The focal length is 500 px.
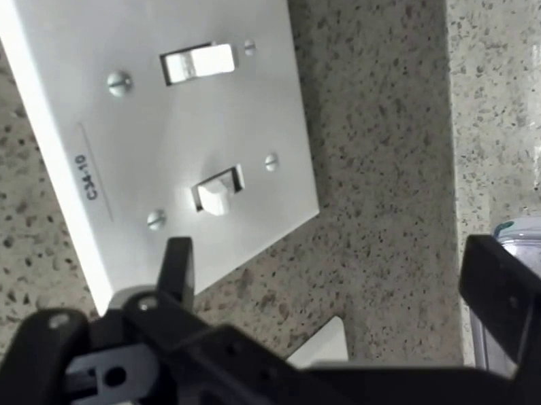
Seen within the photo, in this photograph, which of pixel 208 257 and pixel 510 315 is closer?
pixel 510 315

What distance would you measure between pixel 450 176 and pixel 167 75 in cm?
24.4

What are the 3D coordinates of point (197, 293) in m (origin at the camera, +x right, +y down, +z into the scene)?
(-0.028, 0.034, 0.184)

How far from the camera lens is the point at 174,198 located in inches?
6.69

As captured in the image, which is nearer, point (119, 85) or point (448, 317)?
point (119, 85)

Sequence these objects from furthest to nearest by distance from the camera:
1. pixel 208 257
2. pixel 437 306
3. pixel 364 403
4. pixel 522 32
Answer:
1. pixel 437 306
2. pixel 522 32
3. pixel 208 257
4. pixel 364 403

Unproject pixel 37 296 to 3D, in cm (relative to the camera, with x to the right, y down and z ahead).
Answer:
(-6.8, 2.7, 14.1)

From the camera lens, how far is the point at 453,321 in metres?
0.383

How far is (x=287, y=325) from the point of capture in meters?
0.232

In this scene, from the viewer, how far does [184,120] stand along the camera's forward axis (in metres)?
0.169

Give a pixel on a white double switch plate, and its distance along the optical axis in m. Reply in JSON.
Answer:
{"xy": [139, 130], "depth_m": 0.156}

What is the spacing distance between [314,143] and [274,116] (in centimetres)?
3.4

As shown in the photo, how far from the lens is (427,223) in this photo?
33.0cm

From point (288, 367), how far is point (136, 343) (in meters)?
0.038

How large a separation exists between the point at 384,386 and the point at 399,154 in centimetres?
21.7

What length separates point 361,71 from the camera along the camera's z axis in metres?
0.254

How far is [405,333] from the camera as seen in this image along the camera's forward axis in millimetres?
327

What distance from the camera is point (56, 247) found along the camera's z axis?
0.470 ft
